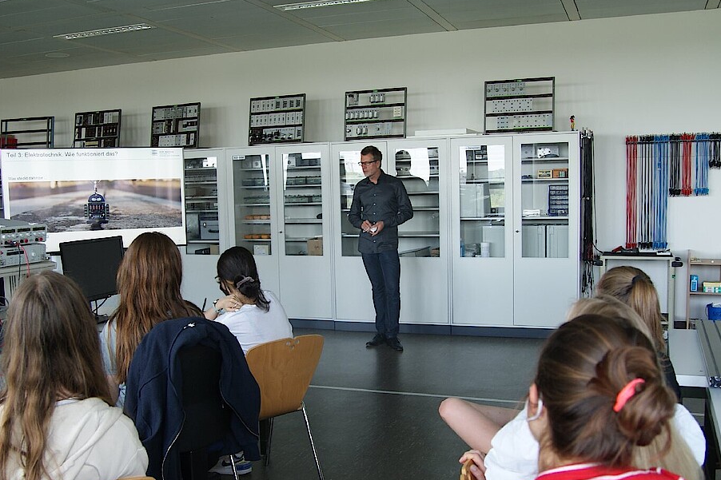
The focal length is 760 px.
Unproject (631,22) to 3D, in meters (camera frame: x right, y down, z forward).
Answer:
(2.39, -1.92, 6.84)

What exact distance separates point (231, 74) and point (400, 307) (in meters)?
3.22

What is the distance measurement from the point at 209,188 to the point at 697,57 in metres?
4.79

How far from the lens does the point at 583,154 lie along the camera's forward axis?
6618 millimetres

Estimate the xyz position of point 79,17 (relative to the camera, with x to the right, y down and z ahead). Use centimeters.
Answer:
(-238, -189, 638)

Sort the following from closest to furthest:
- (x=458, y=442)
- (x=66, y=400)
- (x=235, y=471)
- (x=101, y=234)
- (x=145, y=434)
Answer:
(x=66, y=400)
(x=145, y=434)
(x=235, y=471)
(x=458, y=442)
(x=101, y=234)

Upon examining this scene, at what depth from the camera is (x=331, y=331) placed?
23.9 ft

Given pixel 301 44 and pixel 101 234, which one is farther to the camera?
pixel 301 44

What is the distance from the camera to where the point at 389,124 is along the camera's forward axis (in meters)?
7.29

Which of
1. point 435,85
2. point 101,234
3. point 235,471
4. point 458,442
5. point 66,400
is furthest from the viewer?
point 435,85

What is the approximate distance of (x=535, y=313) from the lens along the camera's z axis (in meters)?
6.74

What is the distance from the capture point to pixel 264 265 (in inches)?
303

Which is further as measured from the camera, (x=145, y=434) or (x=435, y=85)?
(x=435, y=85)

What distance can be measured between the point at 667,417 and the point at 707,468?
1.58 m

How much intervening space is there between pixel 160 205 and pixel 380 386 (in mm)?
2618

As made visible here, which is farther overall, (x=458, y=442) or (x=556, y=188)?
(x=556, y=188)

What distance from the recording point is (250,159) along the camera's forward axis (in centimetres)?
775

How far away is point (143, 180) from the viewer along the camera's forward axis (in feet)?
21.4

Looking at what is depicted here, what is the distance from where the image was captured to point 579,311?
1.94m

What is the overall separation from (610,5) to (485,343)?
9.87ft

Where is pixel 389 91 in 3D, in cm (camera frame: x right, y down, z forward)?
(28, -145, 745)

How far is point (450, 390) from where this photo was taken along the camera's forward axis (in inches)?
200

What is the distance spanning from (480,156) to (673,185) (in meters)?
1.68
